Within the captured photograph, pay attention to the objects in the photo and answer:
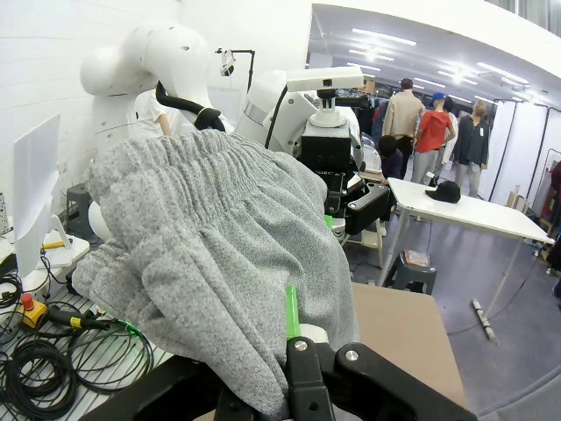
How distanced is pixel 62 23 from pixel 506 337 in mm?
4522

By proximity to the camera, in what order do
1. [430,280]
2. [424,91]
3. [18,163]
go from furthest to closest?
[424,91], [430,280], [18,163]

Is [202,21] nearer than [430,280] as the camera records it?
No

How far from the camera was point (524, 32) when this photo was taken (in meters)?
2.734

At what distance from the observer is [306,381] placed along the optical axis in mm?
92

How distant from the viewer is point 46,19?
5.682 feet

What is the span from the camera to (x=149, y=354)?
0.709m

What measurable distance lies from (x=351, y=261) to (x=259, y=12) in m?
3.305

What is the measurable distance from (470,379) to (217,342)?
2150mm

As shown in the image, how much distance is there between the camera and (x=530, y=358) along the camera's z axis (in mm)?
1679

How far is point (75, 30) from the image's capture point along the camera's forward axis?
83.02 inches

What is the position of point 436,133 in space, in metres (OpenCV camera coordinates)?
(1.915, -1.057, 3.497)

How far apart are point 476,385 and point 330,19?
4576mm

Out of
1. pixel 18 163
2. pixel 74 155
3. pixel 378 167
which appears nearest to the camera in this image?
pixel 18 163

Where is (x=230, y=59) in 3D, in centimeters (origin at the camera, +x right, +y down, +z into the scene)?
(-41.2, -132.2, 237.7)

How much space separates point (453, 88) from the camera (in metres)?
5.441

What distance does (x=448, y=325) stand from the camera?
206.9 cm

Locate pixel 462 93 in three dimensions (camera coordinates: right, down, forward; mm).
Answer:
(3746, -2598, 5443)

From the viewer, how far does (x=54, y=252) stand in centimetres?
91.7

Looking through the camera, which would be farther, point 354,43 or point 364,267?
point 354,43

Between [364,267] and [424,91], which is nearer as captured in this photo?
[364,267]

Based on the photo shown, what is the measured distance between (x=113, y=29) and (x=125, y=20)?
22.7 centimetres

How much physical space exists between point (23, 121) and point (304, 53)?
132.35 inches
